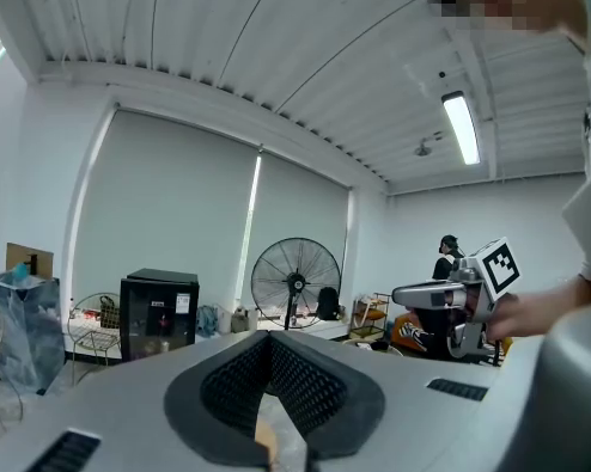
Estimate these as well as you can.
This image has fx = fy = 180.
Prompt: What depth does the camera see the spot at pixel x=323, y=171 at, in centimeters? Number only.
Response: 268.2

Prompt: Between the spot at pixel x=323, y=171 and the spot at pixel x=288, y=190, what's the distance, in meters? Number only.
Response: 0.721

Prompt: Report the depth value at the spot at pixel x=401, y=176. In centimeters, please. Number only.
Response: 311.5

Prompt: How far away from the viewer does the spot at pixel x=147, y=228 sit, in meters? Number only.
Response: 1.370

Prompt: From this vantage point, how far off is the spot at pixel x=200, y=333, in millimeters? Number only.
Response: 1432

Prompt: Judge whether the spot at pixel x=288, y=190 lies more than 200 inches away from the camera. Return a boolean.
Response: false

